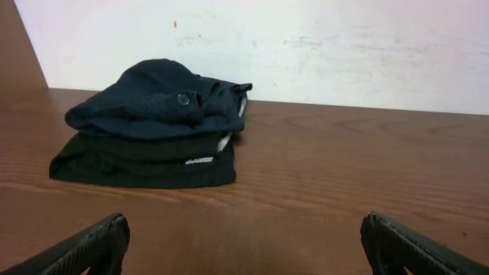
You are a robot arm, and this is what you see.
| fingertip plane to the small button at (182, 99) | 282 millimeters |
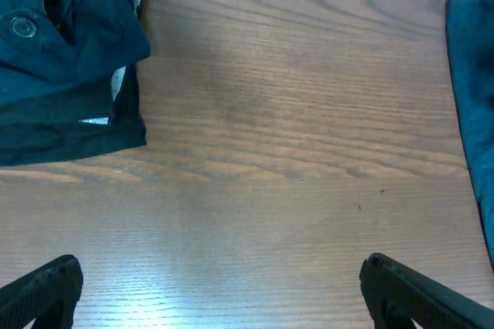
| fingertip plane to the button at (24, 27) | 171 millimeters |
